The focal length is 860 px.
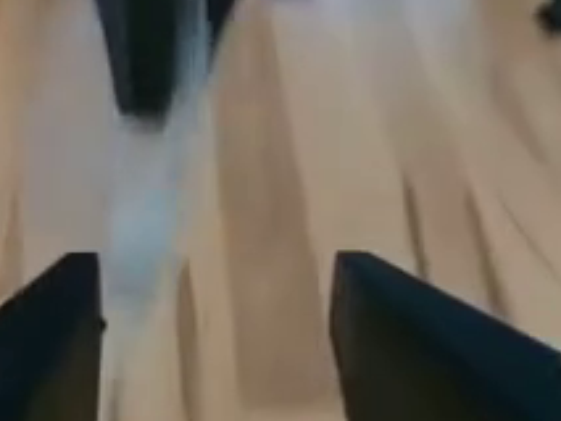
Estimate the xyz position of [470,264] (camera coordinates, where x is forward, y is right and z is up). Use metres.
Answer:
(0.445, 0.089, -0.025)

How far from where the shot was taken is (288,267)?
0.432 metres

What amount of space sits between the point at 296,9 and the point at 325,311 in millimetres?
225

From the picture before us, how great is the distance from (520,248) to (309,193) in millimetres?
106

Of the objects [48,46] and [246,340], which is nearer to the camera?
[246,340]

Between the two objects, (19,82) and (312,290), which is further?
(19,82)

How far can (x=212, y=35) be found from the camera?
148 mm

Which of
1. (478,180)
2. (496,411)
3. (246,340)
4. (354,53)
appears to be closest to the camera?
(496,411)

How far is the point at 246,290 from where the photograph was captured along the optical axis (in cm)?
42.0

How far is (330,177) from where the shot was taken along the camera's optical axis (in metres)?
0.470

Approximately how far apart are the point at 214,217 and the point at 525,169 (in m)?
0.170

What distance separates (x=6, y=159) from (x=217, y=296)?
143mm

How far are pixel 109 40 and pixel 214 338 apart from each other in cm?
27.1

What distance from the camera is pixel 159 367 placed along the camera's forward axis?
38.9 centimetres

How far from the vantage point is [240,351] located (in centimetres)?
40.0

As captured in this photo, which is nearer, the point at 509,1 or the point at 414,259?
the point at 414,259

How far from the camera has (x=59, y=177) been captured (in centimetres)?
45.0

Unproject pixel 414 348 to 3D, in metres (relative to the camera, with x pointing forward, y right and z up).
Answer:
(0.082, 0.012, -0.012)

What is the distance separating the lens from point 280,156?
0.476 metres

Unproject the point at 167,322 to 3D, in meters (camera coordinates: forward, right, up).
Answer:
(0.404, -0.055, -0.053)

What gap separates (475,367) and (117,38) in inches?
3.53

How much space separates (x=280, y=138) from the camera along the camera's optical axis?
484 millimetres

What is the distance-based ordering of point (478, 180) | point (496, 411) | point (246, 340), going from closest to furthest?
point (496, 411) < point (246, 340) < point (478, 180)
